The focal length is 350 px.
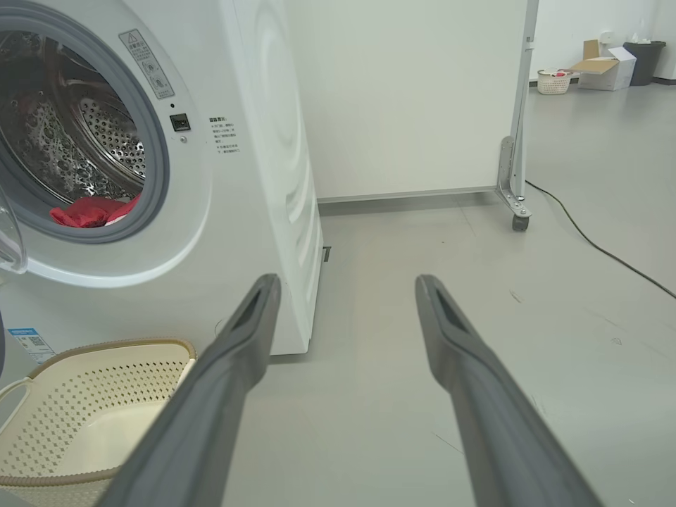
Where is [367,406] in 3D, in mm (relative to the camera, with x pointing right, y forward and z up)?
(46, 534, -245)

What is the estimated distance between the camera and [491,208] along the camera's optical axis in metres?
1.095

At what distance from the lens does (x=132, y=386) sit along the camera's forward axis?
1.894 ft

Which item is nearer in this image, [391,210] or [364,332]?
[364,332]

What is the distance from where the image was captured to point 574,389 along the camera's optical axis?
0.508 metres

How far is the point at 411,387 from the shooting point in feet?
1.821

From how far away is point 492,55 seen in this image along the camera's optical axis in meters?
0.929

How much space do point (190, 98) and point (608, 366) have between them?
725mm

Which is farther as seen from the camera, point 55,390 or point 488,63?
point 488,63

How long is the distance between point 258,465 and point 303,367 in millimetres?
189

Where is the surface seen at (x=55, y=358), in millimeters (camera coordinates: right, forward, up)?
(-458, 529, -170)

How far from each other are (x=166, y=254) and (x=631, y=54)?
2.820 metres

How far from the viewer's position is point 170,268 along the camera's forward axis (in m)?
0.535

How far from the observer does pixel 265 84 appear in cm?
52.0

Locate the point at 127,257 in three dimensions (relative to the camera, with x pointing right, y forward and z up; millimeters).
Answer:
(-336, 543, -6)

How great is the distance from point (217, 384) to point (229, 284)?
19.90 inches

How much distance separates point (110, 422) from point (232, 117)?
0.550 metres

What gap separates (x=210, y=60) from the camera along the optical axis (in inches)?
15.51

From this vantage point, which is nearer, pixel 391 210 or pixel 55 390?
pixel 55 390

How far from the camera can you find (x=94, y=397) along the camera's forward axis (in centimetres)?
56.9

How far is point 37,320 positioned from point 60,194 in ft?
0.798

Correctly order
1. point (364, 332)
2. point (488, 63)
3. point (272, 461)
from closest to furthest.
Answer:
point (272, 461) < point (364, 332) < point (488, 63)

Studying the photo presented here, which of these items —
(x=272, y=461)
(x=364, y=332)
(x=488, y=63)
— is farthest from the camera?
(x=488, y=63)
